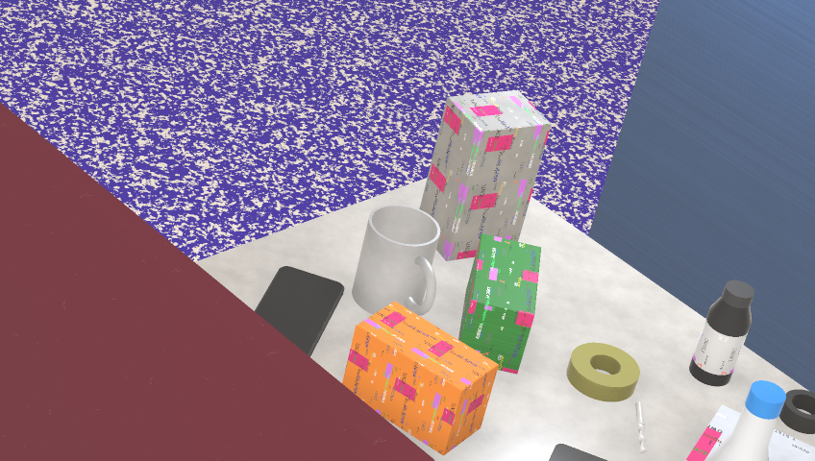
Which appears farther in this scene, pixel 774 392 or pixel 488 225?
pixel 488 225

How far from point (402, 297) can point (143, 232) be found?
864 mm

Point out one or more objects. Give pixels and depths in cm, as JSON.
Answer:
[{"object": "phone", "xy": [300, 305], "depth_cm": 199.4}]

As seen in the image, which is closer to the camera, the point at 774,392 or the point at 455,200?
the point at 774,392

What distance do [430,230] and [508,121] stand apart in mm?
146

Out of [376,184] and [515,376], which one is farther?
[376,184]

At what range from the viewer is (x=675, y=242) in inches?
99.82

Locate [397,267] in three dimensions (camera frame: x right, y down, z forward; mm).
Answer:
(-10, 37, 1986)

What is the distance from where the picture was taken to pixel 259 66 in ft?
12.17

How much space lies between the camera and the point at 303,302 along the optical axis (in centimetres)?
200.1

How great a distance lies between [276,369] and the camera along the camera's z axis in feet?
3.56

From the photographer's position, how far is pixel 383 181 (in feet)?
11.38

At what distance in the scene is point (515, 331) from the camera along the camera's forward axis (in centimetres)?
195.9

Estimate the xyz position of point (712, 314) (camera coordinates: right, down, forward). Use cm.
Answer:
(30.7, 8.5, 200.7)

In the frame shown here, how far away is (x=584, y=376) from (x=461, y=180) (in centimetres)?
25.3

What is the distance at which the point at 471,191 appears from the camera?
2.08 metres

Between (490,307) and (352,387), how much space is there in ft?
0.53

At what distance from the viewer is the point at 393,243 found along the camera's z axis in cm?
197.2
